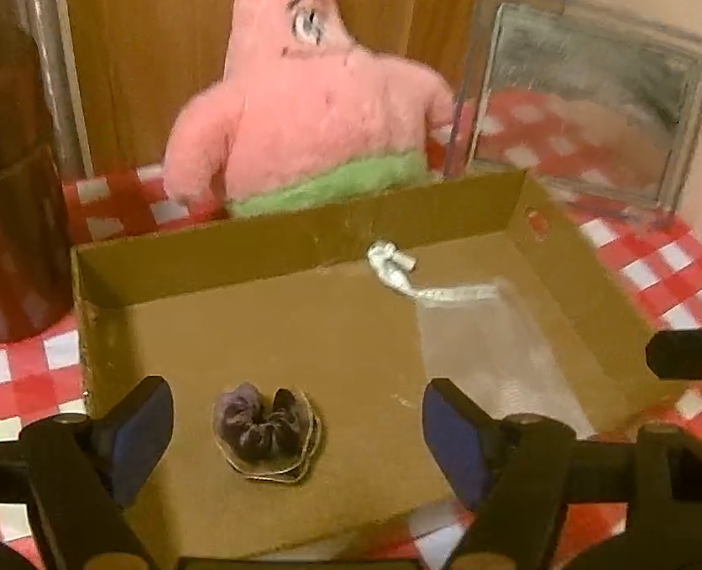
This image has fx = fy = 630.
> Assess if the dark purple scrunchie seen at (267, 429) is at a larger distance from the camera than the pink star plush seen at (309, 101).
nope
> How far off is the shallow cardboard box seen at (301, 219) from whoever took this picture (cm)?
~41.0 centimeters
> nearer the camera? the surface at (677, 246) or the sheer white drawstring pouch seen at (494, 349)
the sheer white drawstring pouch seen at (494, 349)
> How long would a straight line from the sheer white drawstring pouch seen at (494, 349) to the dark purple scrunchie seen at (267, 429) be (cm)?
~16.2 centimeters
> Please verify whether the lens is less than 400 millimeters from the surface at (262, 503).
yep
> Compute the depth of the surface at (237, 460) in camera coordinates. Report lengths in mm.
~326 millimeters
